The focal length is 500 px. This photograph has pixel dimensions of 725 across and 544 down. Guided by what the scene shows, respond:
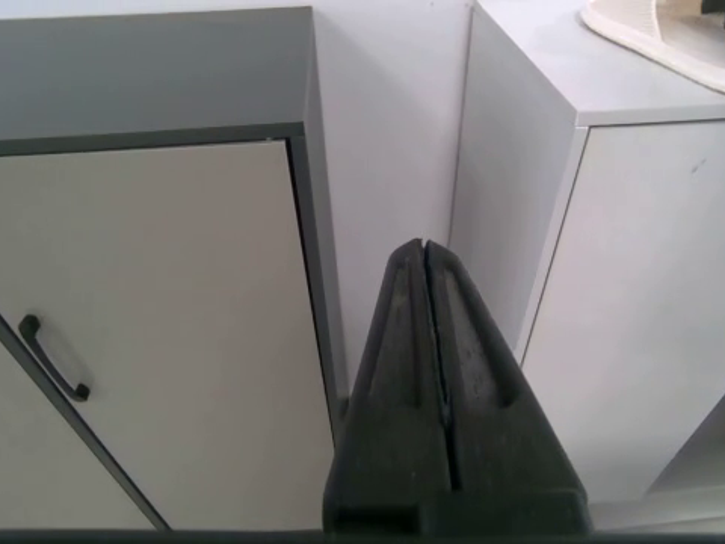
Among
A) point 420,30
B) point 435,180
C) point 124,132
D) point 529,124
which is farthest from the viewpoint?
point 435,180

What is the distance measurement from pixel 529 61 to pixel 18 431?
1.745 feet

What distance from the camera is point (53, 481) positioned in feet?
1.717

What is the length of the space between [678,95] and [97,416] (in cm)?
51.6

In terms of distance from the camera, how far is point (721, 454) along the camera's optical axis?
703 mm

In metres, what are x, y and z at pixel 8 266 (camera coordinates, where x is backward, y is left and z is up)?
(-0.331, 0.232, 0.003)

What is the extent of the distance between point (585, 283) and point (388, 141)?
0.292 m

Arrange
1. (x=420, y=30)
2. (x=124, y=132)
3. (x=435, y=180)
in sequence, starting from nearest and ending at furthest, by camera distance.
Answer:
1. (x=124, y=132)
2. (x=420, y=30)
3. (x=435, y=180)

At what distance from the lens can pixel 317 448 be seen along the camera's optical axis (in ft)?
1.695

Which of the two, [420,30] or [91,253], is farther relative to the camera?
[420,30]

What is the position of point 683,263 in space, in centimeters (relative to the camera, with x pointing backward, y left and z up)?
(-36.0, -24.3, 0.6)

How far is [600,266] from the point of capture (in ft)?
1.175

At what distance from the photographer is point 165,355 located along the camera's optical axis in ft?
1.308

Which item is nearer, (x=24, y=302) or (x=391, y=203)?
(x=24, y=302)

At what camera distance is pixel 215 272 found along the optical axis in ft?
1.125

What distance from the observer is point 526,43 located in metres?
0.365

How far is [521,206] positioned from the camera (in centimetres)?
37.7

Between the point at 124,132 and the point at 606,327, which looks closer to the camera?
the point at 124,132

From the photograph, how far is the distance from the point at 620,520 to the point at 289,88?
2.662ft

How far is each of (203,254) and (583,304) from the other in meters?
0.290

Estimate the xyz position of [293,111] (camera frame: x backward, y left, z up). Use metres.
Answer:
(-0.291, 0.040, 0.094)

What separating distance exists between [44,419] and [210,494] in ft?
0.684

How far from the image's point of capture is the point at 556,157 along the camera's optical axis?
309 millimetres
